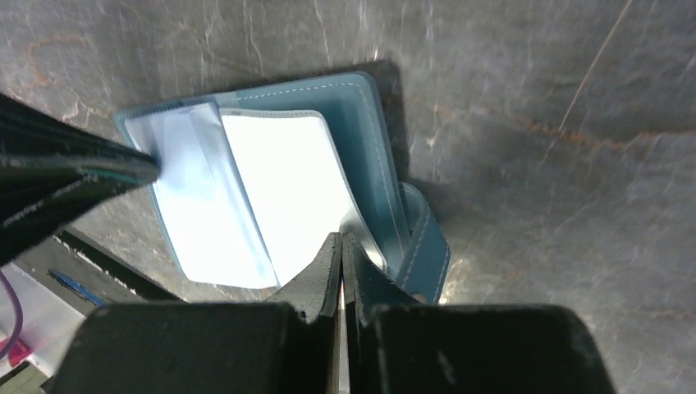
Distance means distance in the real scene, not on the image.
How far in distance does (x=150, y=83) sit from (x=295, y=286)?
13.7 cm

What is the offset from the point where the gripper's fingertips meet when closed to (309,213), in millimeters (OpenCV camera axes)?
(-14, -10, 3)

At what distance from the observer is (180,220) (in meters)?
0.194

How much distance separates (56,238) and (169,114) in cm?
25.9

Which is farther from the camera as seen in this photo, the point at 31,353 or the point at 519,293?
the point at 31,353

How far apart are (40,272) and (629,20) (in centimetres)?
51.3

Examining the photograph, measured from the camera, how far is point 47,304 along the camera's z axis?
44.2 cm

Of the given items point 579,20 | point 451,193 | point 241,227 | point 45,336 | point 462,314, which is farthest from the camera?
point 45,336

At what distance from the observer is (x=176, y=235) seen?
7.97 inches

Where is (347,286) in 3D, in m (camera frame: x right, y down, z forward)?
(0.000, 0.022, 0.089)

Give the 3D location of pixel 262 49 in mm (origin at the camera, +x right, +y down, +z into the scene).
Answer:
(-31, -55, 131)

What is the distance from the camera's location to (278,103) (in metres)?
0.138

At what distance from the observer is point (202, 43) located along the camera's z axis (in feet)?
0.467

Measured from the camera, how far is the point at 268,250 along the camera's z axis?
17.5 centimetres

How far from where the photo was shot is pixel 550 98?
0.096 m

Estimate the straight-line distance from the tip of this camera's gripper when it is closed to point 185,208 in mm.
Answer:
93

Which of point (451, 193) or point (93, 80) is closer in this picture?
point (451, 193)

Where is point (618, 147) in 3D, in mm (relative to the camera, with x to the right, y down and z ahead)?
(73, -14, 94)

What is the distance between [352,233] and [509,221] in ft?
0.197

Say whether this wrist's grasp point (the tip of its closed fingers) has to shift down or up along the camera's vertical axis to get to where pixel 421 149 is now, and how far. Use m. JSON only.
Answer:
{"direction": "up", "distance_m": 0.034}

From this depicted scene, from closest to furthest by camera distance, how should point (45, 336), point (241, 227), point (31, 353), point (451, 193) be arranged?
point (451, 193)
point (241, 227)
point (45, 336)
point (31, 353)

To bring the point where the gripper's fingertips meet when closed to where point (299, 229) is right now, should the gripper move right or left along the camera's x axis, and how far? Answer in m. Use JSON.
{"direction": "left", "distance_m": 0.020}

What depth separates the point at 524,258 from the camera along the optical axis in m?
0.122

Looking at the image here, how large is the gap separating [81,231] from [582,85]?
352mm

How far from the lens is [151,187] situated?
0.199 meters

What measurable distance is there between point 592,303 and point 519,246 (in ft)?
0.099

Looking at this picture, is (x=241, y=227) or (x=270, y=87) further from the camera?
(x=241, y=227)
